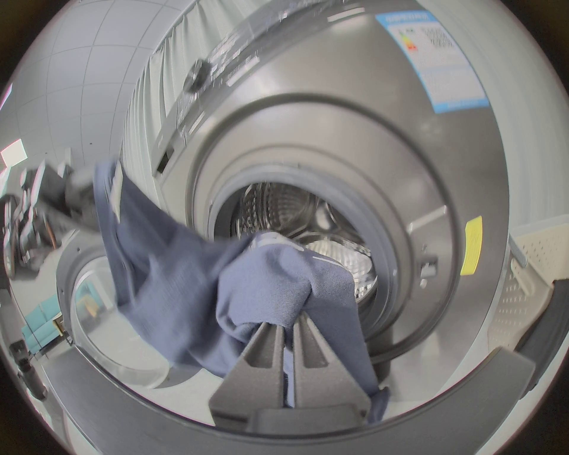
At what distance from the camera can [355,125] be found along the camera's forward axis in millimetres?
112

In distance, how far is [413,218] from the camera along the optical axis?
0.383 feet

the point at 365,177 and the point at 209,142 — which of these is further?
the point at 209,142

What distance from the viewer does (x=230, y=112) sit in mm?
159

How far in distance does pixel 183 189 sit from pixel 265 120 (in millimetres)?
221

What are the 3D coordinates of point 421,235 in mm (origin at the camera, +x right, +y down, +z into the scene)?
(129, 8, 116)

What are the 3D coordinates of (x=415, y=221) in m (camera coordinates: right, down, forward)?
(0.121, -0.005, 0.116)

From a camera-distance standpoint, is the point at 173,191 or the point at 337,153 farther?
the point at 173,191

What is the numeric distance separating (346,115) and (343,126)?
1.0 centimetres

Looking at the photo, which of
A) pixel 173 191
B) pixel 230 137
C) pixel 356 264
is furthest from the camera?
pixel 356 264

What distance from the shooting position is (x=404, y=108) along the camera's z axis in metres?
0.084

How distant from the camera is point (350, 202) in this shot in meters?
0.137

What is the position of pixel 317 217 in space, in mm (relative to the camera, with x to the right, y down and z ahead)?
(101, -30, 477)

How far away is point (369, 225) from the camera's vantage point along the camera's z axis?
136 millimetres

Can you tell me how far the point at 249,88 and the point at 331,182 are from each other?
0.471ft

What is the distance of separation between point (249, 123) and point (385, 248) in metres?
0.206

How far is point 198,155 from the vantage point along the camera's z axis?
0.215 m

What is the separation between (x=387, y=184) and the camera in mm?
120

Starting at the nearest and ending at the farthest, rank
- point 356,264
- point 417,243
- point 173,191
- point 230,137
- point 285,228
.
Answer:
point 417,243
point 230,137
point 173,191
point 356,264
point 285,228

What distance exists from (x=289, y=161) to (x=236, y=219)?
0.193 m

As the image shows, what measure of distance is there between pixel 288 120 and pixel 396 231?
0.156m

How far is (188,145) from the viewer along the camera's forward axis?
21.5 cm

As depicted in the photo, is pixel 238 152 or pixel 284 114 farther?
pixel 238 152
